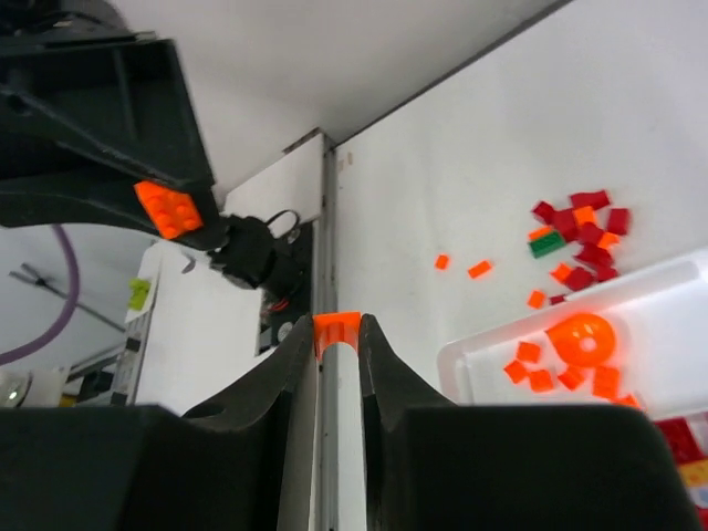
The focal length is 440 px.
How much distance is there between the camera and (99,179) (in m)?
0.204

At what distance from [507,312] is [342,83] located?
1.647 ft

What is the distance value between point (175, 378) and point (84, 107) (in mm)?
691

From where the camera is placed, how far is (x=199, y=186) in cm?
15.8

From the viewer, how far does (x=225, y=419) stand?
6.5 centimetres

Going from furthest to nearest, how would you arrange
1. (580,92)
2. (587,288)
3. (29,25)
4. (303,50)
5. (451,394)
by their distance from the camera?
(303,50), (580,92), (451,394), (587,288), (29,25)

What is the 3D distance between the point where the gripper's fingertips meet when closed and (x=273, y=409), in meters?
0.078

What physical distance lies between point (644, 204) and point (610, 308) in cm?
10.5

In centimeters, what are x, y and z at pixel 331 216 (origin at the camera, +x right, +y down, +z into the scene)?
(-3.9, -8.1, 68.1)

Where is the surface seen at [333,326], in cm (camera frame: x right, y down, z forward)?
(-0.7, 1.8, 13.6)

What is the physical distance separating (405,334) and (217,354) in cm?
37.3

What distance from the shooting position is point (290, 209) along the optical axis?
2.451 feet

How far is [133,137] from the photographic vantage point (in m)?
0.167

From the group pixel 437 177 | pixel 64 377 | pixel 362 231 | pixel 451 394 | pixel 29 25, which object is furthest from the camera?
pixel 64 377

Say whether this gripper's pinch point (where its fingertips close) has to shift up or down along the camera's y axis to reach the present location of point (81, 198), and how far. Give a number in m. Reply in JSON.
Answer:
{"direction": "up", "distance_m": 0.051}

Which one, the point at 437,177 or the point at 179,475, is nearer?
the point at 179,475

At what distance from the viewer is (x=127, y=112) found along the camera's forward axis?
173mm

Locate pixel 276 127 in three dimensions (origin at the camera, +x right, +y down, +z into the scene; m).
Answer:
(-0.149, -0.261, 0.810)

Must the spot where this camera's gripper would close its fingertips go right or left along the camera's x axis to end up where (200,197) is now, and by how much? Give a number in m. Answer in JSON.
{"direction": "left", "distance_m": 0.057}

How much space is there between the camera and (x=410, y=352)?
19.21 inches

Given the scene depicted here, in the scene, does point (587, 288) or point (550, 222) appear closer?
point (587, 288)

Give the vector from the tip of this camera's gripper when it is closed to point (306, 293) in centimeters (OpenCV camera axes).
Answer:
(-6.5, 1.7, 47.9)

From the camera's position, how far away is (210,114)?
773mm

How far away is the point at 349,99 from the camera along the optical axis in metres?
0.768

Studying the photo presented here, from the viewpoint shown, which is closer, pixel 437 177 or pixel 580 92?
pixel 580 92

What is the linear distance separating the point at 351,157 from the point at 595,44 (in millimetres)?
366

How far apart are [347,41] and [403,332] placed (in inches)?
18.36
